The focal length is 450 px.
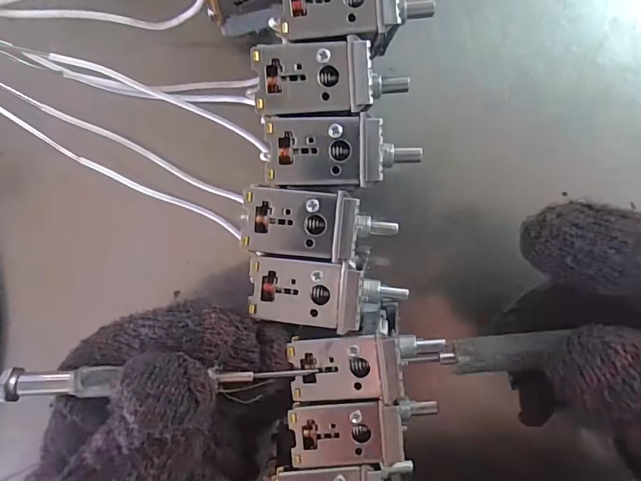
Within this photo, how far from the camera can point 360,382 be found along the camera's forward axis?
6.01 inches

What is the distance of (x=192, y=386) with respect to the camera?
13.4 cm

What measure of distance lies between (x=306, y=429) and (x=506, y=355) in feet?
0.235

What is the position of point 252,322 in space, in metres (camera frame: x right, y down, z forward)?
(-0.023, 0.028, 0.156)

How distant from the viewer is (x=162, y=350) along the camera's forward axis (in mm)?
136

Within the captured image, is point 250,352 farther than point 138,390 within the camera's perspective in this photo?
Yes

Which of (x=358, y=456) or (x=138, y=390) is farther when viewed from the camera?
(x=358, y=456)

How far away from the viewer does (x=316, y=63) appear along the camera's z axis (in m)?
0.146

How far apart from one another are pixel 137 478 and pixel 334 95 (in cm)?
13.1

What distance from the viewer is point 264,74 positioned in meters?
0.147

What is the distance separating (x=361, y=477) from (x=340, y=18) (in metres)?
0.155

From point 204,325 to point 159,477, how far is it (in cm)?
4.6

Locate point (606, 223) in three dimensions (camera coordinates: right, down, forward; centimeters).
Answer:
(8.0, -0.5, 12.7)

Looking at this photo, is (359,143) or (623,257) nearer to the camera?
(623,257)

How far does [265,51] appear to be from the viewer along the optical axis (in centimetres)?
14.6

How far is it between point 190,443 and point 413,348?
0.080 m

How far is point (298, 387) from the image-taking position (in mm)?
156

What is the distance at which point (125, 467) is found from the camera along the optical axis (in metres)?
0.131

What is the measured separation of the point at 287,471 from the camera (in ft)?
0.517

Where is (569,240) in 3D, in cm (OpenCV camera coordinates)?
(7.0, 0.0, 12.8)

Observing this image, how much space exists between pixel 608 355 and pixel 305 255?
0.091 meters
